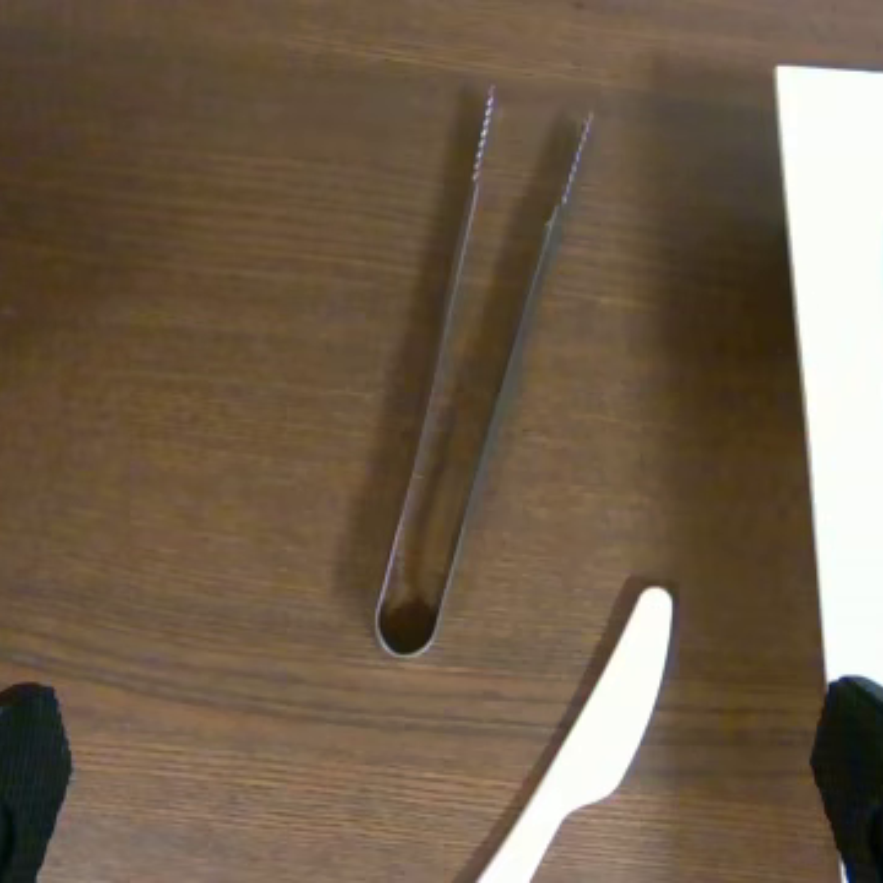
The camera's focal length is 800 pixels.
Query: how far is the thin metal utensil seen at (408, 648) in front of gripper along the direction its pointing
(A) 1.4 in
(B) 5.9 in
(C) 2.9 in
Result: (B) 5.9 in
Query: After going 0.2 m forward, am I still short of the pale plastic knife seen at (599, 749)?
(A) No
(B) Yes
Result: (A) No
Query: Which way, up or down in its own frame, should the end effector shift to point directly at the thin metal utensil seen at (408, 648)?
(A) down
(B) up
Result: (A) down
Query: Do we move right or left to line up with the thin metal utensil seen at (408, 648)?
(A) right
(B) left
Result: (B) left
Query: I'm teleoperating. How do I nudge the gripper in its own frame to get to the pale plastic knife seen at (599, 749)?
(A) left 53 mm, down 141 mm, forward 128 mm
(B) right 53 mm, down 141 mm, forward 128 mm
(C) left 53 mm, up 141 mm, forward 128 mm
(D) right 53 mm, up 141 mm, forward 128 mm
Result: (B) right 53 mm, down 141 mm, forward 128 mm
